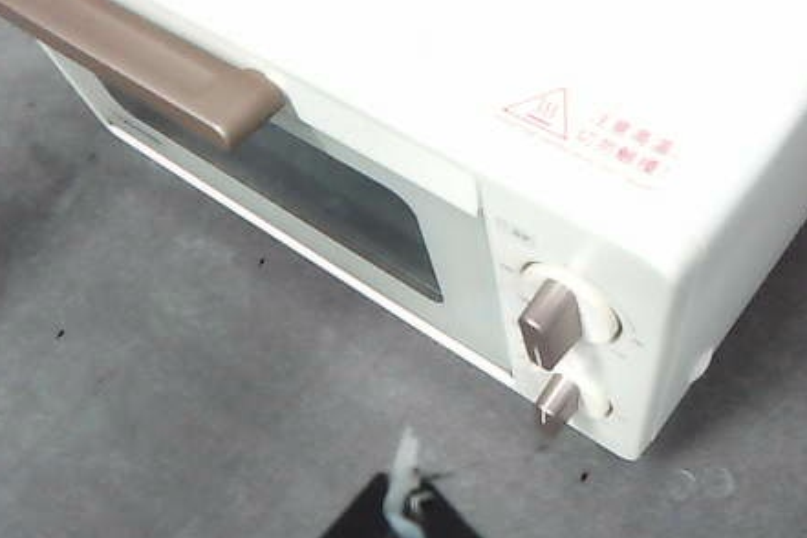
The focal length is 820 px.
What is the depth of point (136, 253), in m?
0.49
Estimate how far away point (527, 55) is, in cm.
24.5
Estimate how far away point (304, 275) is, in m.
0.47
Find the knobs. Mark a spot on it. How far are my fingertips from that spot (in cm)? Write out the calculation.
Where the fingertips would meet: at (401, 493), depth ≈ 13.4 cm
Knobs: at (553, 322), depth ≈ 25.1 cm
Forward = object depth − fingertip depth = 25.1 − 13.4 = 11.7 cm
Right of the fingertips ≈ 4.6 cm
Down from the fingertips ≈ -2.9 cm
Straight-line distance = √(forward² + right² + down²) = √(11.7² + 4.6² + (-2.9)²) = 12.9 cm
